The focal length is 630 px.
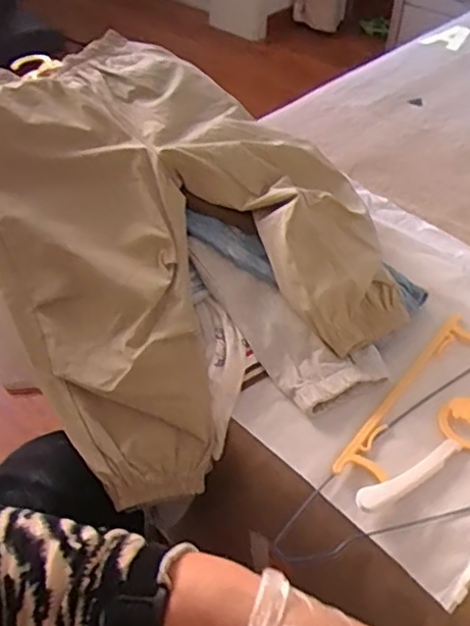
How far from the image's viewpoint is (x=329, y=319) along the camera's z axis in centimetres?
58.1

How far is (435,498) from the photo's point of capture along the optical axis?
0.51 metres

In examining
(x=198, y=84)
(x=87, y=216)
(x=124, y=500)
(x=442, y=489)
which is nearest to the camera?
(x=442, y=489)

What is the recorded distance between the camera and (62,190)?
666 mm

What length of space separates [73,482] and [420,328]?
0.37m

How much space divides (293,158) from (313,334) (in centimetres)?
20.0

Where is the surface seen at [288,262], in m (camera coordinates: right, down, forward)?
(0.050, -0.048, 0.595)

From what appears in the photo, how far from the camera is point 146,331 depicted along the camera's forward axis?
23.13 inches

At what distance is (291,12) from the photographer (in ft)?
7.83

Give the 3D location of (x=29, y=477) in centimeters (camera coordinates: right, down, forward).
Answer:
(-18.4, 14.7, 56.6)

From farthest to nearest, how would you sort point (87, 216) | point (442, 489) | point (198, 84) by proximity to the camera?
point (198, 84) → point (87, 216) → point (442, 489)

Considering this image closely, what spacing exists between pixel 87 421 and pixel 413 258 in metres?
0.40

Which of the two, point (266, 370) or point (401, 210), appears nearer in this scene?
point (266, 370)

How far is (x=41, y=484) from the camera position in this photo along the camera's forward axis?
57.0 centimetres

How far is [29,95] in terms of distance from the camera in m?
0.66

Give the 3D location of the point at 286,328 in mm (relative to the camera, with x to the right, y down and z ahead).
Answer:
(50, 15, 609)

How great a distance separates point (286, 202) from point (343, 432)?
227 mm

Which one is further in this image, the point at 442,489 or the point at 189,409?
the point at 189,409

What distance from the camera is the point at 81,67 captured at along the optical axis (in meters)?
0.74

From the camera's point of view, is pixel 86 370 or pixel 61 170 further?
pixel 61 170

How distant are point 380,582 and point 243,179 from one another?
0.41m

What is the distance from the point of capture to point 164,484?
1.869 feet

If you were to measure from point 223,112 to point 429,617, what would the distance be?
0.55 m
